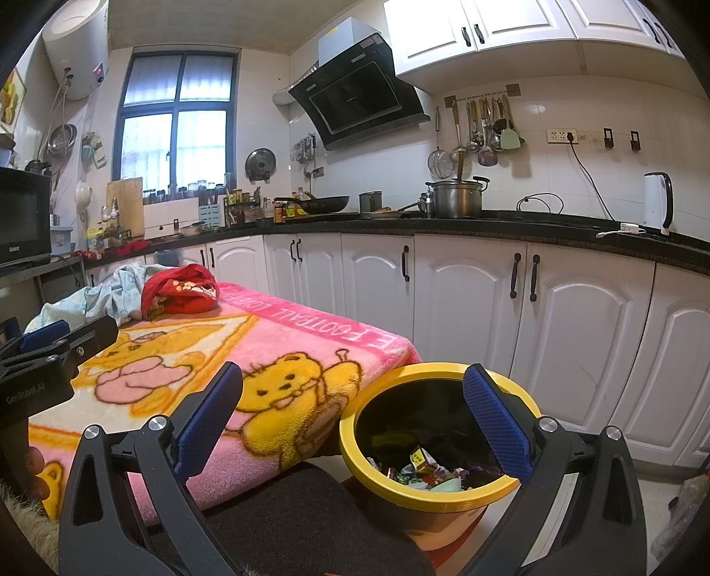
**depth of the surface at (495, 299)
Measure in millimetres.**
Around 724 mm

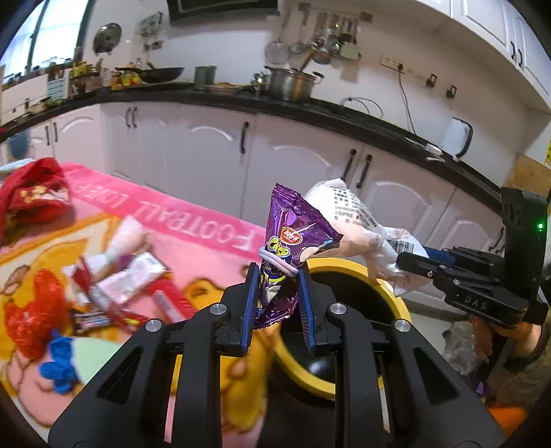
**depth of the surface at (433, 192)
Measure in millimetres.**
Around 600 mm

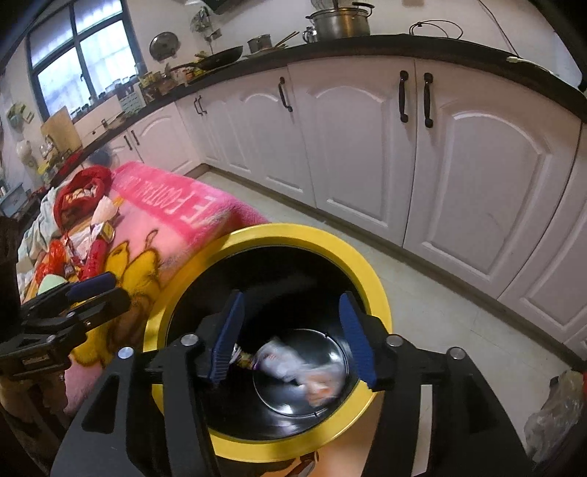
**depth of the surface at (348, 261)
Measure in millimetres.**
Around 232 mm

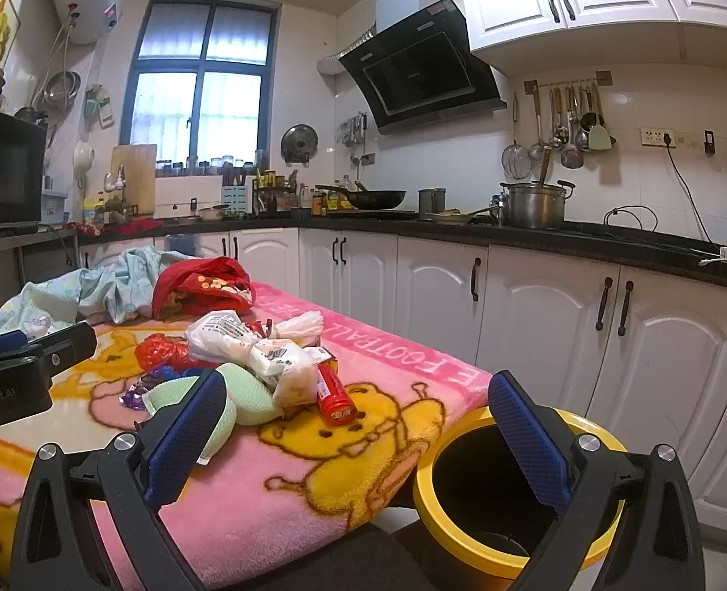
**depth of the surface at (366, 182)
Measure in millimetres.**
Around 2142 mm

